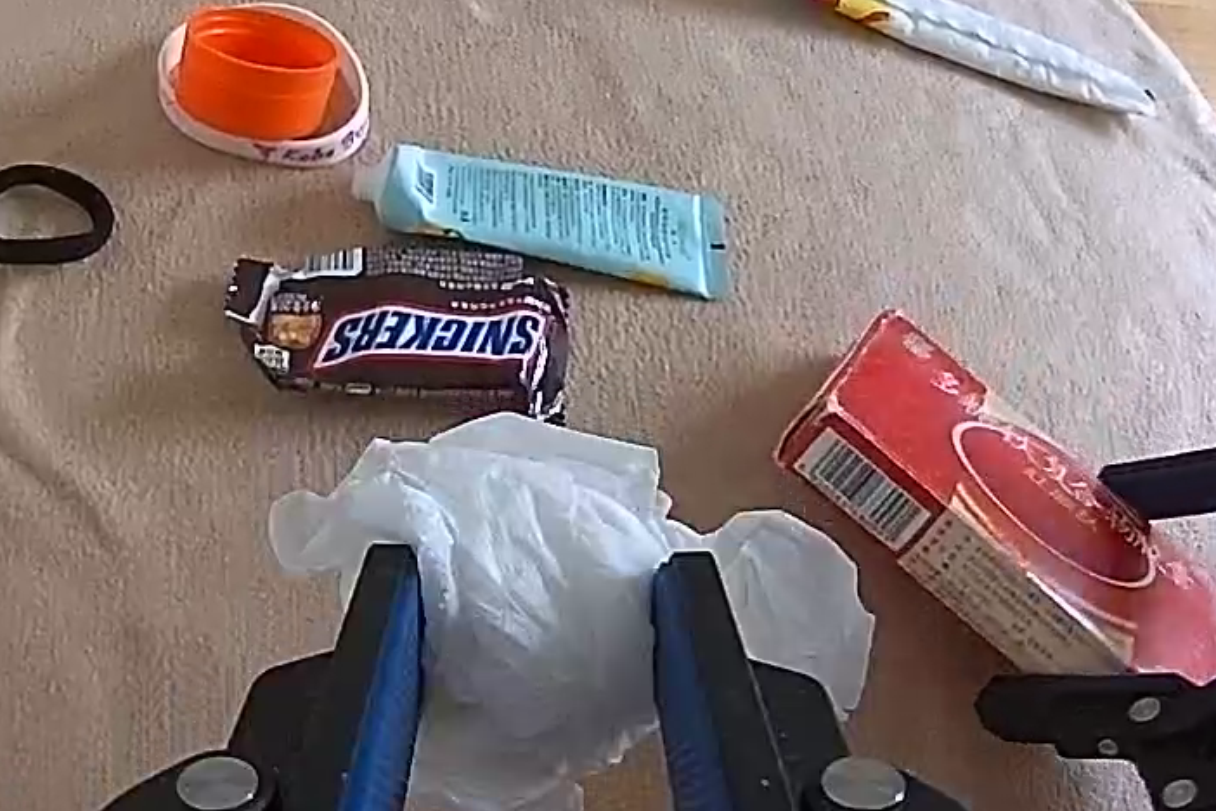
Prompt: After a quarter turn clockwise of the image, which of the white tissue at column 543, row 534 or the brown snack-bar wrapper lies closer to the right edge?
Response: the brown snack-bar wrapper

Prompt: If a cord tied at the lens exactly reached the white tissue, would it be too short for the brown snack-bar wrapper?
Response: yes

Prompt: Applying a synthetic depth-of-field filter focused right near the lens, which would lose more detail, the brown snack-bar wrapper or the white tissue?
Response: the brown snack-bar wrapper

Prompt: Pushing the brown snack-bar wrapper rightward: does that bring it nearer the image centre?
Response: yes

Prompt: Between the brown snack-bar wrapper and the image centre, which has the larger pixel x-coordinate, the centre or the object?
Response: the centre

